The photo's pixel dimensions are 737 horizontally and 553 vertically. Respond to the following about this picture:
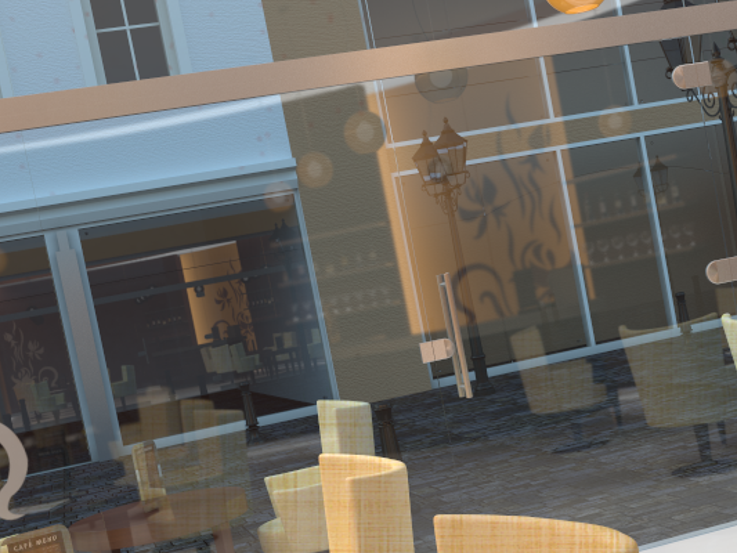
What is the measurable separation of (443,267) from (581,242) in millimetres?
728

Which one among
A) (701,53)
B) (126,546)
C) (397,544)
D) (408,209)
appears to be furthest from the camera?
(701,53)

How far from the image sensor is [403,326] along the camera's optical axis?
228 inches

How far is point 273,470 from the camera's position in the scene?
5.61 m

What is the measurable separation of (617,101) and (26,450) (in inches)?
128

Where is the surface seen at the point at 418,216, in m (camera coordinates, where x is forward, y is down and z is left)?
(5.85, -0.28, -0.24)

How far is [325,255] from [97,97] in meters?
1.22

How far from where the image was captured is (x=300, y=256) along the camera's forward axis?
18.7ft

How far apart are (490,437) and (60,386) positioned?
2.01 metres

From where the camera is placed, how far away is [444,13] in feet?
19.5

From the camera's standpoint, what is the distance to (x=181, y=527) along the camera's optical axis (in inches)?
216

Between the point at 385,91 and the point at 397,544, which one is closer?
the point at 397,544

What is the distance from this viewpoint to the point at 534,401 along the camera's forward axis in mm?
5930

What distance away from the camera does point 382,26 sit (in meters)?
5.86

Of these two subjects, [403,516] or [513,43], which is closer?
[403,516]

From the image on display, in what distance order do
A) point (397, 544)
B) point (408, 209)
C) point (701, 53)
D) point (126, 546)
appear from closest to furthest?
point (397, 544)
point (126, 546)
point (408, 209)
point (701, 53)

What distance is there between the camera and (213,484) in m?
5.54

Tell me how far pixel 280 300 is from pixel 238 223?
1.30 ft

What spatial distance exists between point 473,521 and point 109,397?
318 cm

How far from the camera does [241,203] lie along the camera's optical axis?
18.5 feet

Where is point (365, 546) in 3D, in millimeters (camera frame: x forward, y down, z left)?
(3470, 774, 9)

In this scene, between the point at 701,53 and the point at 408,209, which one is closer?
the point at 408,209

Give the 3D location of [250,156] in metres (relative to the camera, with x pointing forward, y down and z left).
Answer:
(5.68, -0.54, 0.53)
